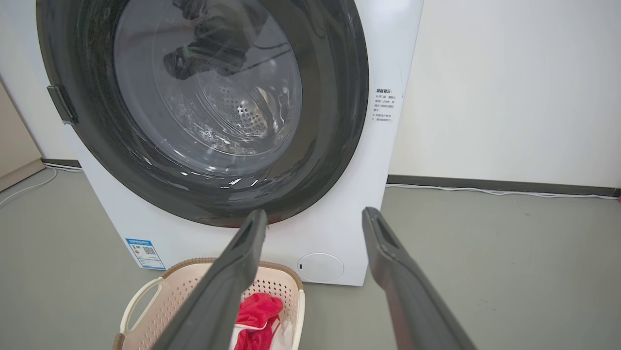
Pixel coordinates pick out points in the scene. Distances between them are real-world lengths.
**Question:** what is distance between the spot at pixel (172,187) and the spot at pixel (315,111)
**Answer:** About 30 centimetres, straight-line.

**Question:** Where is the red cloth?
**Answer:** The red cloth is in the laundry basket.

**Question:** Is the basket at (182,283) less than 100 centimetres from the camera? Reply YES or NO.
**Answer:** YES

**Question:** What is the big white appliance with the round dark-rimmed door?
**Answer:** A front-loading washing machine.

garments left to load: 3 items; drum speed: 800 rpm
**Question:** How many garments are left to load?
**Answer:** 3 items

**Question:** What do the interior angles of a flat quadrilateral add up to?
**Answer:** The interior angles of a flat quadrilateral add up to 360 degrees.

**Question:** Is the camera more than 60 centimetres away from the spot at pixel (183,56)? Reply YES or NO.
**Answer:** NO

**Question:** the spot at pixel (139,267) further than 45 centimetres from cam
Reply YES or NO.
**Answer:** YES

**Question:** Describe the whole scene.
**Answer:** A white front-loading machine with a round, dark-rimmed door stands on a grey floor against a pale wall. A light-coloured basket holding red and white cloth sits in front of it. Two dark gripper fingers reach in from the bottom of the view.

